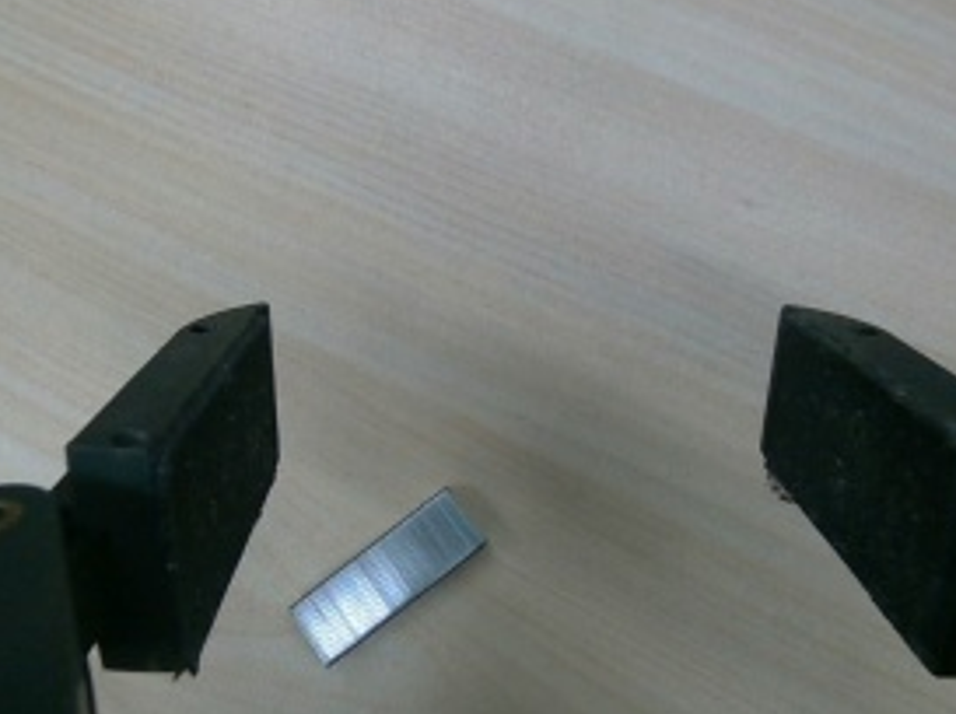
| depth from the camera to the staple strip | 5 inches |
